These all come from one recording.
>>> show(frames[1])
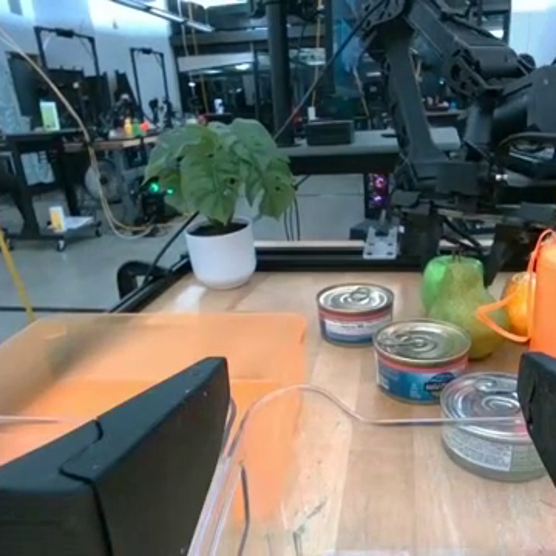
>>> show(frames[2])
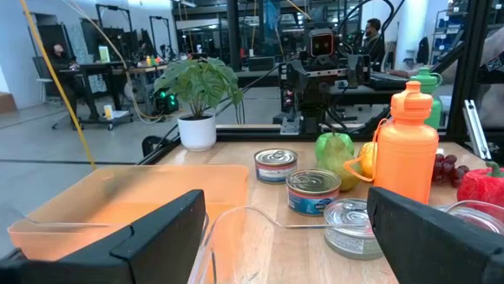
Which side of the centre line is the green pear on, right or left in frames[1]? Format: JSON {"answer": "right"}
